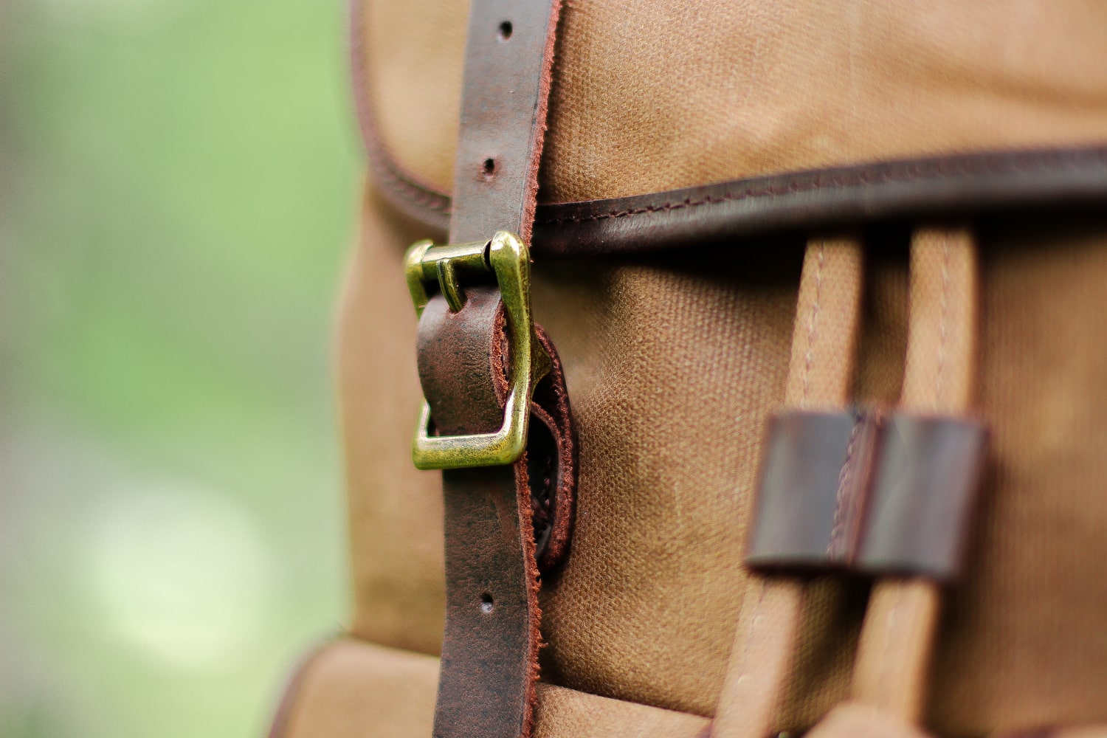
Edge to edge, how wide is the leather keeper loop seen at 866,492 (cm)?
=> Looks like 4.5 centimetres.
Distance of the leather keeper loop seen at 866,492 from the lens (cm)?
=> About 29.7 centimetres.
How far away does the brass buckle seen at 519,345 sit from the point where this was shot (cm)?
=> I'd estimate 34.7 centimetres.
